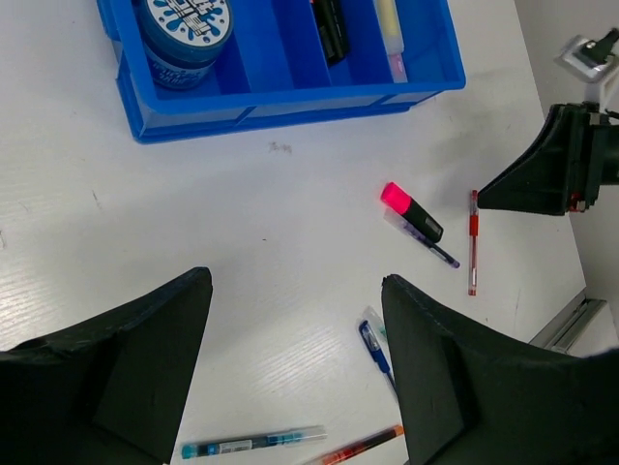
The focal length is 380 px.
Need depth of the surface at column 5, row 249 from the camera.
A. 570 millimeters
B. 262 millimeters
B

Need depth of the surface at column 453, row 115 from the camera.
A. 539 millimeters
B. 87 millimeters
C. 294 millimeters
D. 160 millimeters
A

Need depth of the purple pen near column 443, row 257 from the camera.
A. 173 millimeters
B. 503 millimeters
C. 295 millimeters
B

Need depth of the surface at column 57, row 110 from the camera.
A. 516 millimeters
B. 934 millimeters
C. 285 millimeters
C

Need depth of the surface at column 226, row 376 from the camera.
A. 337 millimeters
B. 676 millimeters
A

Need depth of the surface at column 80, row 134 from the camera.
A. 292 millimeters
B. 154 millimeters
A

